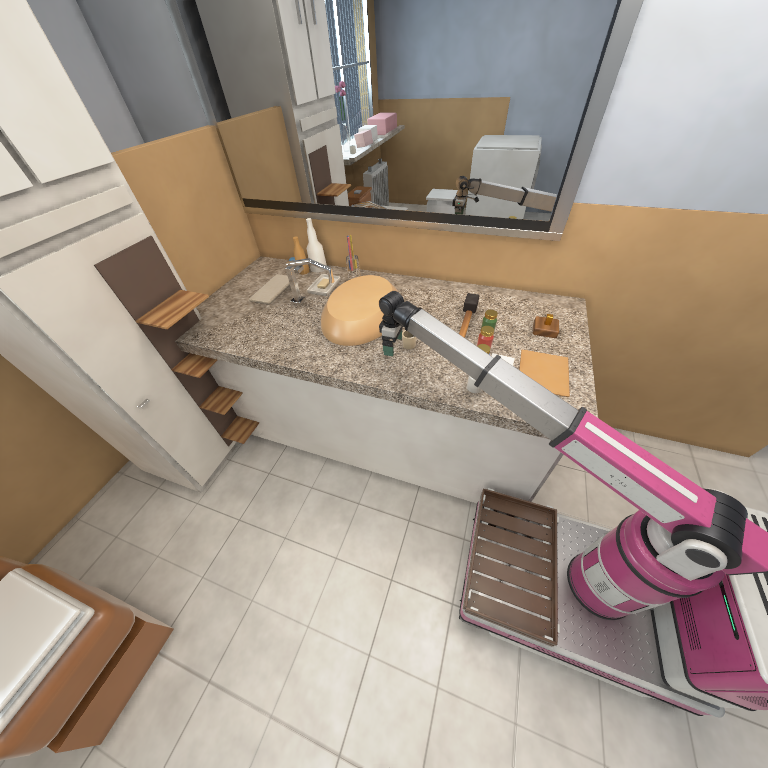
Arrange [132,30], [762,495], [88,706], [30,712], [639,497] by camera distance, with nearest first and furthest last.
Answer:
1. [639,497]
2. [30,712]
3. [88,706]
4. [132,30]
5. [762,495]

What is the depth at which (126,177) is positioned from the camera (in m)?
1.284

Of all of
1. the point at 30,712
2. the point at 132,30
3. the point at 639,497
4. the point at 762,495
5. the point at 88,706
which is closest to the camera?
the point at 639,497

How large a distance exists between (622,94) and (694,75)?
0.604ft

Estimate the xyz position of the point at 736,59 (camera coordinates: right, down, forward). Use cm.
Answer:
(104.5, -96.2, 95.8)

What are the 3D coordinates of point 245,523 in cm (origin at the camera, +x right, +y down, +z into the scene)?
(-77.0, 77.6, 179.6)

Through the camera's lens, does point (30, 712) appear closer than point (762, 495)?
Yes

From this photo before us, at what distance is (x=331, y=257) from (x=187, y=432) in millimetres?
1258

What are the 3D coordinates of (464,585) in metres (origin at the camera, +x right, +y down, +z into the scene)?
(0.353, 0.882, 1.415)

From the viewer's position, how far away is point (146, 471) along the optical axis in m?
2.037

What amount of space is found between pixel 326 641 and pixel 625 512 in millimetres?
1644

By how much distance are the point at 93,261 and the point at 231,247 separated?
31.31 inches

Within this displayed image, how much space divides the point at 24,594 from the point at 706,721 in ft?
8.351

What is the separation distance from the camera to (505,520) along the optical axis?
1.482 meters

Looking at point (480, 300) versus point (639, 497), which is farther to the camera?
point (480, 300)

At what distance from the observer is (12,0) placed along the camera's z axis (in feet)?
2.815

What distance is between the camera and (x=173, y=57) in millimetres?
1454

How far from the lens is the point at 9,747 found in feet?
3.174

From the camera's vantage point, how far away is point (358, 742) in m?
1.215

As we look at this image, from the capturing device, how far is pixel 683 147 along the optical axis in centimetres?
111.9

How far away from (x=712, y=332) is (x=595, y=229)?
76.5 cm

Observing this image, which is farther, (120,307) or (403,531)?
(403,531)

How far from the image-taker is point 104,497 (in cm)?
194.4
